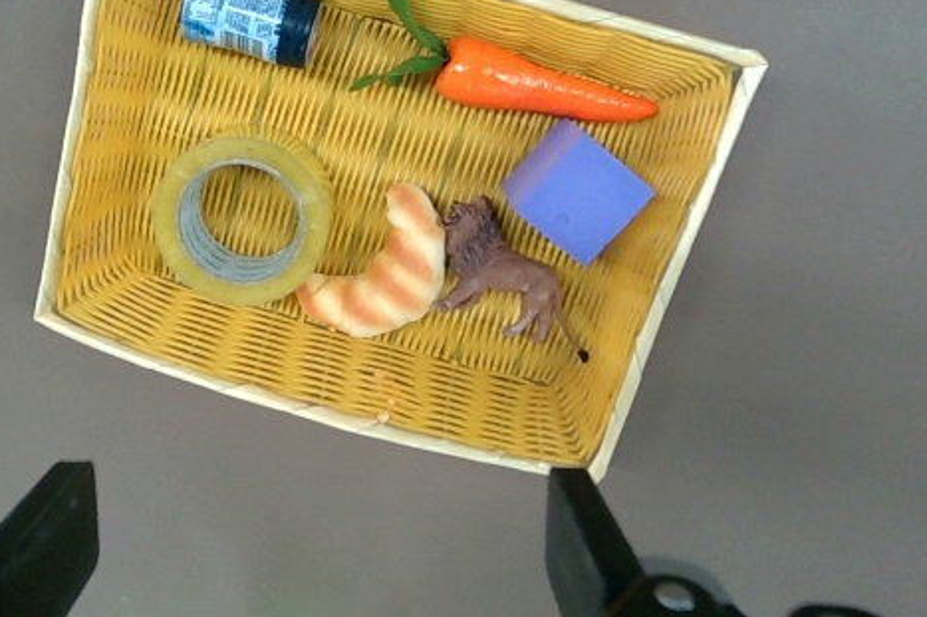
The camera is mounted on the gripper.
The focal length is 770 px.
The tape would vanish from the frame earliest under a pan in which direction, right or left? Format: JSON -> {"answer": "right"}
If a vertical line through the gripper splits the frame and I delete the piece lacking the tape, is it the right or left piece that gets deleted? Format: JSON -> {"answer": "right"}
With the picture turned half a revolution, where would the toy carrot lie relative to the gripper, left or right? Format: JSON -> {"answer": "left"}
From the camera's view, which side of the gripper is the toy carrot on, left or right? Format: JSON -> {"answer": "right"}
